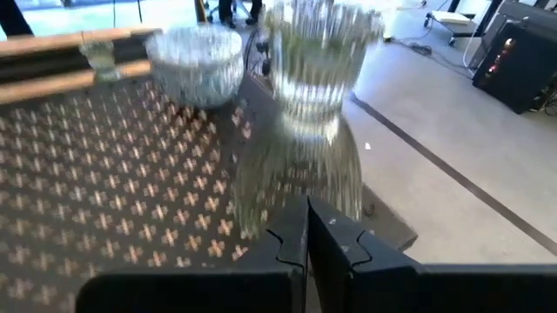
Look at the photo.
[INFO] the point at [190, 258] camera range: 0.118 m
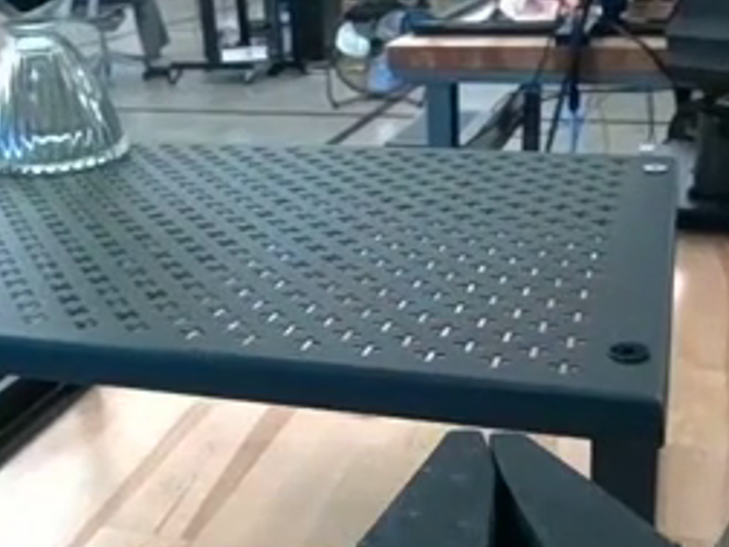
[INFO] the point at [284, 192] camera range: 0.369 m
